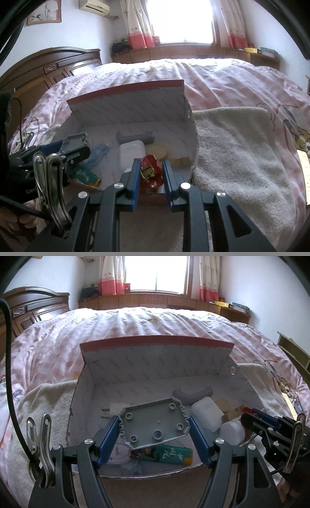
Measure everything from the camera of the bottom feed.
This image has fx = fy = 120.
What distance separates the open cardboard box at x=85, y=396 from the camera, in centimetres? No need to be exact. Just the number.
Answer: 16
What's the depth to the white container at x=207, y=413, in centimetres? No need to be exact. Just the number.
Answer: 16
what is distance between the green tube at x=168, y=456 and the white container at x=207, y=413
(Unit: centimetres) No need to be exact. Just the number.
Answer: 8
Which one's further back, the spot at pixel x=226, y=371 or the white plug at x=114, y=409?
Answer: spot at pixel x=226, y=371
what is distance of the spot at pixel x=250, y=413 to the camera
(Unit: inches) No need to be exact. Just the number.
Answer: 5
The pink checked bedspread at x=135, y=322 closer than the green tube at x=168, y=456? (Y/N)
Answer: N
